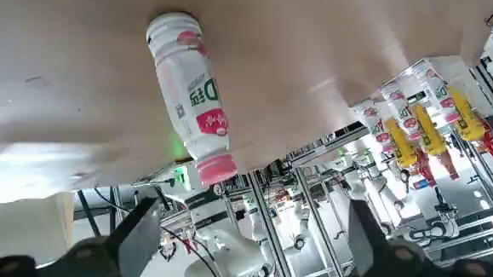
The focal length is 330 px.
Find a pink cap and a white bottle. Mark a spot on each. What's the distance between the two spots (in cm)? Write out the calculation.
Pink cap: pixel (216, 169), depth ≈ 34.3 cm
White bottle: pixel (174, 42), depth ≈ 37.4 cm
Difference across the image ≈ 14.7 cm
Depth difference = 37.4 - 34.3 = 3.1 cm
Distance = sqrt(difference across the image^2 + depth difference^2) = sqrt(14.7^2 + 3.1^2) = 15.0 cm
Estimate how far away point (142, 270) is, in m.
0.120
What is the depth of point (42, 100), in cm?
45.6
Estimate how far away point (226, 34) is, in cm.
48.0
